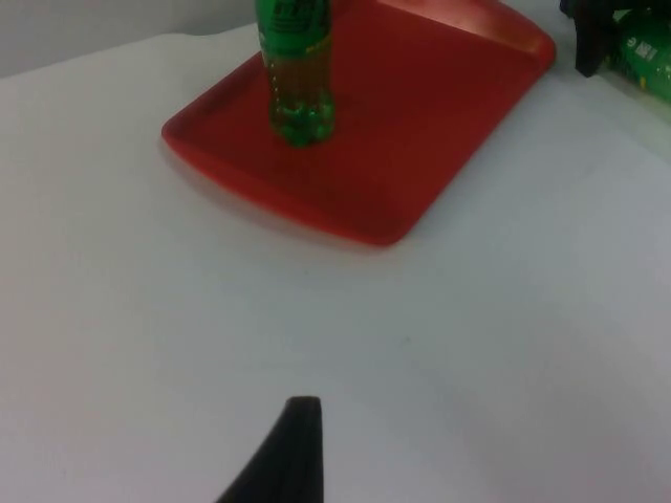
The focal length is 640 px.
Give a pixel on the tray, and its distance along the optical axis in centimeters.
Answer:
(419, 116), 62.2 centimeters

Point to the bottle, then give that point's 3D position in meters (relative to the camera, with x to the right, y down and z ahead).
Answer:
[299,73], at (-0.034, -0.157, 0.537)

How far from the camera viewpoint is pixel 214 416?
1.398 feet

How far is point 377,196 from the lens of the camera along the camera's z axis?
552 millimetres

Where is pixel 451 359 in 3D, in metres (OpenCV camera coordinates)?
(0.078, 0.068, 0.453)

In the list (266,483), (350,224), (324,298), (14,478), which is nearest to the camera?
(266,483)

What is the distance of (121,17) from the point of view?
0.690m

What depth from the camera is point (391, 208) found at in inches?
21.38

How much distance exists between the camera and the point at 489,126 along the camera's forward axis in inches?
23.75

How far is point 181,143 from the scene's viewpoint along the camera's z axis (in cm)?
57.2

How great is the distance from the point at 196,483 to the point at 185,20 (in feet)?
1.742

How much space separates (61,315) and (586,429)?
37.6 centimetres

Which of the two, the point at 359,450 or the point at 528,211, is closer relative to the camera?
the point at 359,450

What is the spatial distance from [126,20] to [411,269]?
43.3cm

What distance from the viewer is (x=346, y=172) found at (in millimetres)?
572

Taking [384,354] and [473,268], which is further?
[473,268]

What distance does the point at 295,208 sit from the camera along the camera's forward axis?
517mm

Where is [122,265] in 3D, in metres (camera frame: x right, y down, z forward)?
(-0.172, 0.002, 0.509)

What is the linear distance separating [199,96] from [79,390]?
12.24 inches
